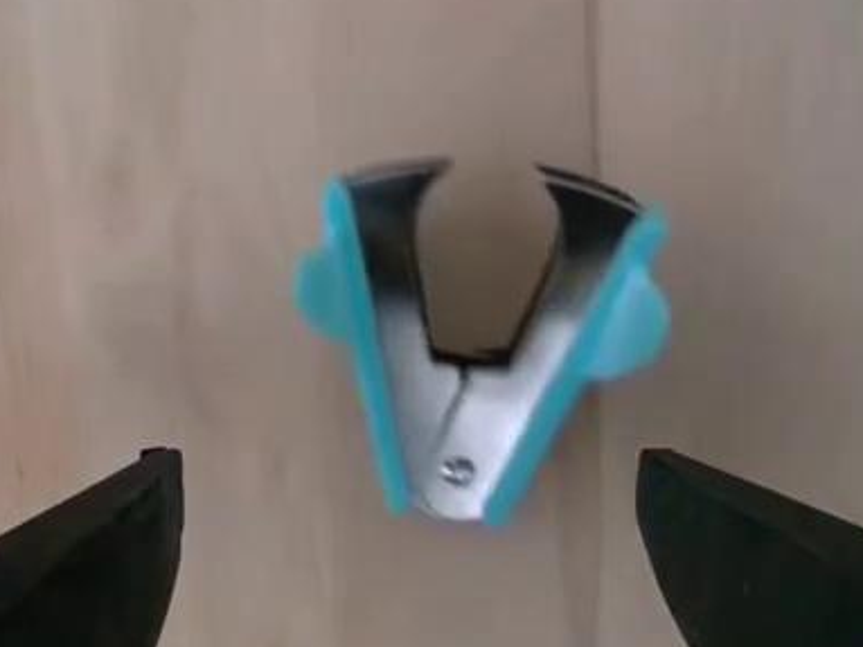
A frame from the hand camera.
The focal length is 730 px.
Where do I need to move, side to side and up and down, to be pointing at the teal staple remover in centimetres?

Jog 0.7 cm right and 1.2 cm up.

